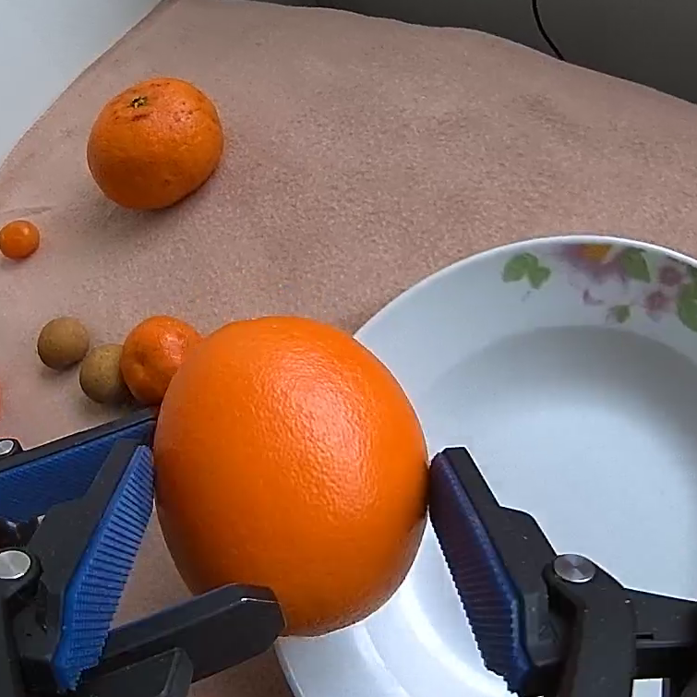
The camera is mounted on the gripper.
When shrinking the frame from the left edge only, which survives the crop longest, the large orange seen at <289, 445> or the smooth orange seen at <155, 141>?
The large orange.
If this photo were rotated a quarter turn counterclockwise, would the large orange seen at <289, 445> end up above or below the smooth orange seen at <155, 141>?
Above.
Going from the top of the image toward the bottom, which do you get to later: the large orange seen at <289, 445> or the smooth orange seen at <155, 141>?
The large orange.
